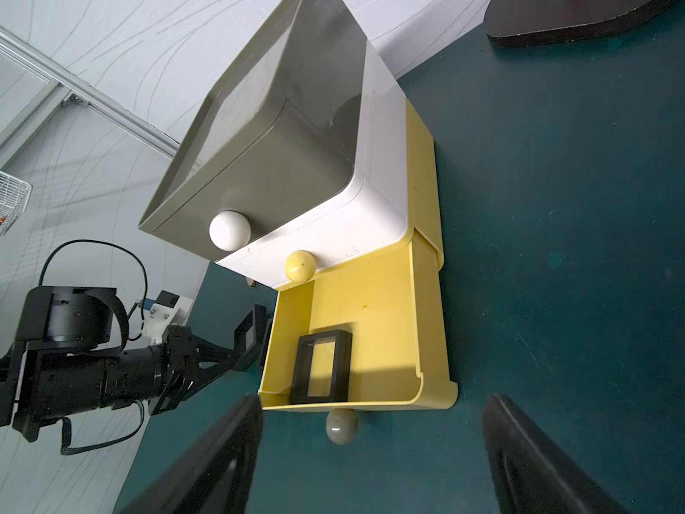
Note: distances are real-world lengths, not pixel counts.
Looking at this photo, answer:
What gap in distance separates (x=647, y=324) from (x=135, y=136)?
0.921 m

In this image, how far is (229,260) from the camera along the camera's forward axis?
0.289 meters

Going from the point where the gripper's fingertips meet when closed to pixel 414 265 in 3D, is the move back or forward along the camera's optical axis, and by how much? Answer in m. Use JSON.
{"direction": "forward", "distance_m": 0.141}

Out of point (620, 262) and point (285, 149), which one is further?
point (620, 262)

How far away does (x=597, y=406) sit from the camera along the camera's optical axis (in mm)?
176

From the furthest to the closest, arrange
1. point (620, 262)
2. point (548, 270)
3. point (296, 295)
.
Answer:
point (296, 295)
point (548, 270)
point (620, 262)

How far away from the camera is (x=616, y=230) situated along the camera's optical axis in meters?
0.205

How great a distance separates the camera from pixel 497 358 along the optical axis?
22.6 centimetres

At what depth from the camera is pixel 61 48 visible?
0.586 metres

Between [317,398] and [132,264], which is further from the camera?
[132,264]

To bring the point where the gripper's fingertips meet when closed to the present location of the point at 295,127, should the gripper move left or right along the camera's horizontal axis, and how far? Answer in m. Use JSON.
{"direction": "left", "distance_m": 0.038}

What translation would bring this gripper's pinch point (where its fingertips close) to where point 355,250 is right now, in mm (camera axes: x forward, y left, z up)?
(160, -1, 55)

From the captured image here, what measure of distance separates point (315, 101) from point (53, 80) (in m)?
0.738

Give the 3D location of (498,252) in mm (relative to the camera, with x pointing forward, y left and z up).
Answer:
(260, -146, 4)

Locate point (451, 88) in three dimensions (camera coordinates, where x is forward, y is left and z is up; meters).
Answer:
(0.402, -0.158, 0.227)

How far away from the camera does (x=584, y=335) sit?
0.194 meters

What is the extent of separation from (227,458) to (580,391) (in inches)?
8.63

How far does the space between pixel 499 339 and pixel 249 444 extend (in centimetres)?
20.9

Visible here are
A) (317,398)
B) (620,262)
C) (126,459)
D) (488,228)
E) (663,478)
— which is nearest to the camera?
(663,478)

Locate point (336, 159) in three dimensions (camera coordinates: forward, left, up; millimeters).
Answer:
(188, 3, 60)

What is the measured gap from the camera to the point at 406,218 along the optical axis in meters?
0.240

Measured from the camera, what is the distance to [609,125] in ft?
0.781

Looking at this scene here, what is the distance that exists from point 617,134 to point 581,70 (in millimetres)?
93

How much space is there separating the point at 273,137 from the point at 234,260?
15.4 cm

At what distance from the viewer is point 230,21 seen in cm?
49.3

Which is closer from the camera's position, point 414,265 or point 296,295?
point 414,265

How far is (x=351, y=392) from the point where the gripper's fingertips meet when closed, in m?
0.224
